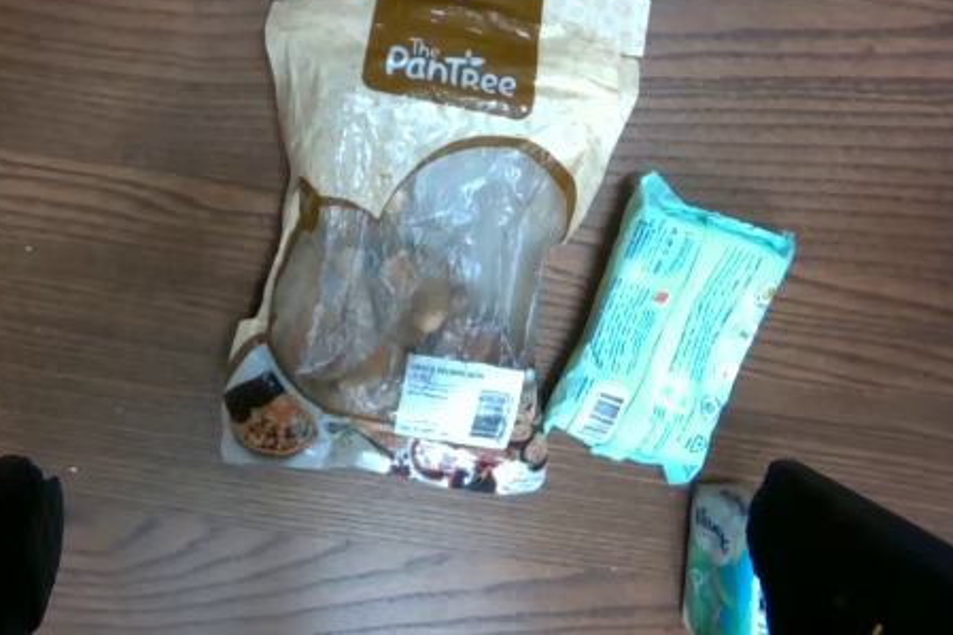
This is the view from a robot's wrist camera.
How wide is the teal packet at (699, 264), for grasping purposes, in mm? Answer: 72
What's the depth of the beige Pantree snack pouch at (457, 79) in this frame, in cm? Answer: 28.0
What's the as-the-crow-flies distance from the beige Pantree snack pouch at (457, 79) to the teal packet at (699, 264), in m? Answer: 0.129
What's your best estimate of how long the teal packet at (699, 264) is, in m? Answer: 0.117
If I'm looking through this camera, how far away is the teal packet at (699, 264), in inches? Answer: 11.5
